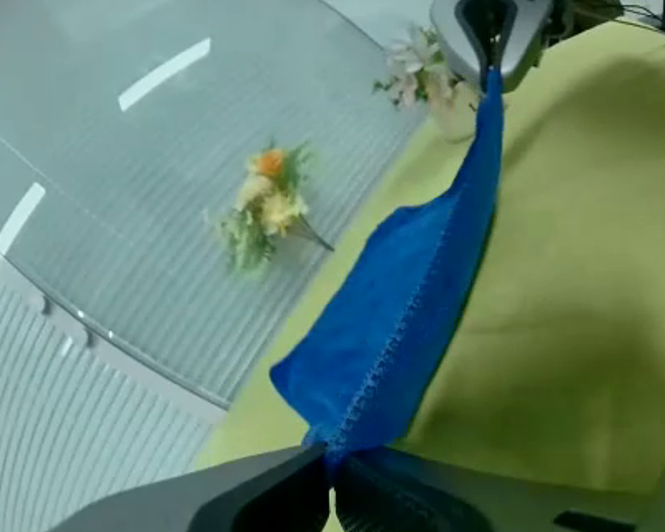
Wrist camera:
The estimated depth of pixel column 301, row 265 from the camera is 50.4 centimetres.
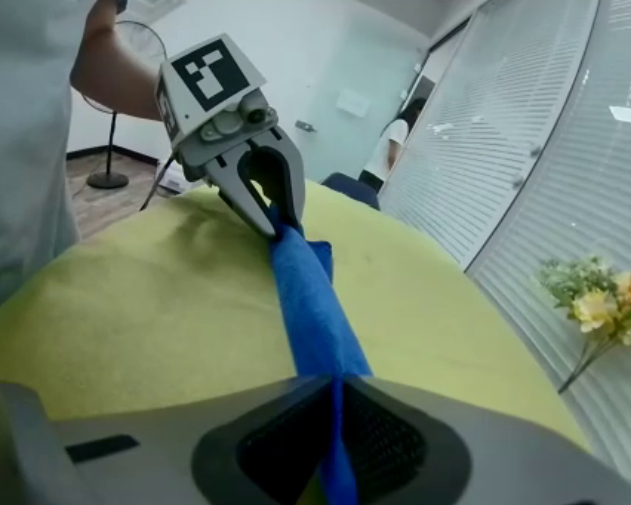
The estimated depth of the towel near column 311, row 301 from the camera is 15.1 centimetres.
